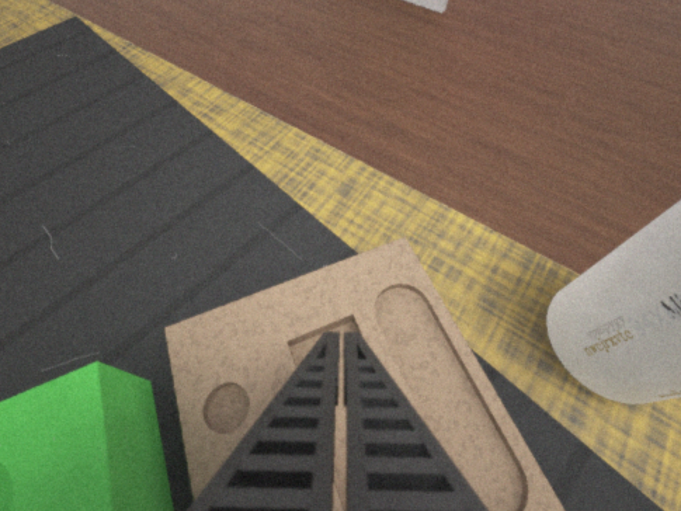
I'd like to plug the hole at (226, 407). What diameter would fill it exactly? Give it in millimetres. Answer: Approx. 18 mm.
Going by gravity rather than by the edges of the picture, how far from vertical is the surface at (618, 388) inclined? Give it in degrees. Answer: Approx. 0 deg.
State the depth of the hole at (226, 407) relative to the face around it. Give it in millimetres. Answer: Approx. 6 mm.
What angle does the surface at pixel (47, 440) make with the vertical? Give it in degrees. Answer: Approx. 90 deg.
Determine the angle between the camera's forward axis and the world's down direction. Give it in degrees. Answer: Approx. 27 deg.
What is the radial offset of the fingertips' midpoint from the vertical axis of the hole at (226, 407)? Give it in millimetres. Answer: Approx. 47 mm.
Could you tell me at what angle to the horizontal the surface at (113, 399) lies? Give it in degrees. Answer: Approx. 90 deg.
